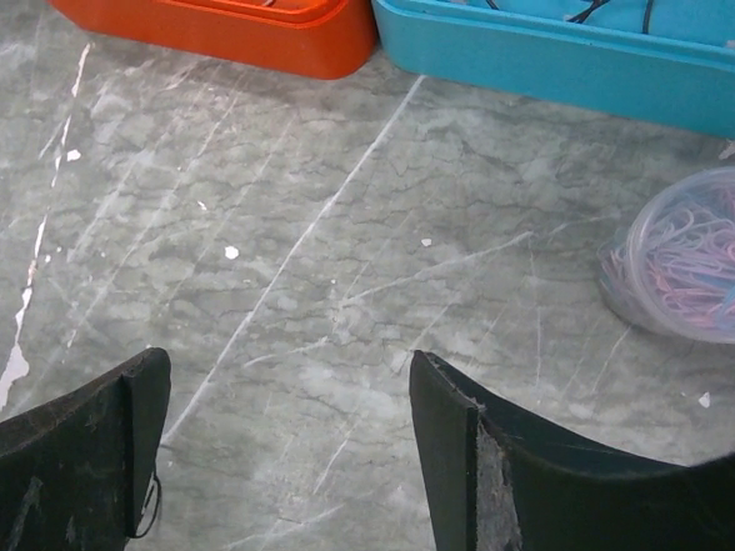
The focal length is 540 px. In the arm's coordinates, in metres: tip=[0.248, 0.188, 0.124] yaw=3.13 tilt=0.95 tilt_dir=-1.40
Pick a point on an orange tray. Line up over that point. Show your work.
Orange tray: at (309, 38)
Going straight down, the gripper lands at: (359, 350)
Error right in the picture ≈ -0.014 m
Error up in the picture ≈ 0.134 m
Picture right, in the arm's axes = (cos(yaw), sin(yaw)) = (cos(3.13), sin(3.13)) = (-1.000, 0.012)
Picture up, in the arm's axes = (-sin(yaw), cos(yaw)) = (-0.012, -1.000)
Move = error right · picture right + error up · picture up = -0.014 · (-1.000, 0.012) + 0.134 · (-0.012, -1.000) = (0.012, -0.134) m
Target = tip + move = (0.248, 0.188) + (0.012, -0.134) = (0.260, 0.054) m
Distance to move = √(0.012² + (-0.134)²) = 0.135 m
Already lined up (within 0.02 m)? 0.135 ≥ 0.02, so no
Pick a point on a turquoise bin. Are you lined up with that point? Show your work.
Turquoise bin: at (710, 86)
Going straight down, the gripper lands at: (359, 350)
Error right in the picture ≈ 0.136 m
Error up in the picture ≈ 0.099 m
Picture right, in the arm's axes = (cos(yaw), sin(yaw)) = (cos(3.13), sin(3.13)) = (-1.000, 0.012)
Picture up, in the arm's axes = (-sin(yaw), cos(yaw)) = (-0.012, -1.000)
Move = error right · picture right + error up · picture up = 0.136 · (-1.000, 0.012) + 0.099 · (-0.012, -1.000) = (-0.137, -0.097) m
Target = tip + move = (0.248, 0.188) + (-0.137, -0.097) = (0.111, 0.091) m
Distance to move = √((-0.137)² + (-0.097)²) = 0.168 m
Lined up (within 0.02 m)? 0.168 ≥ 0.02, so no
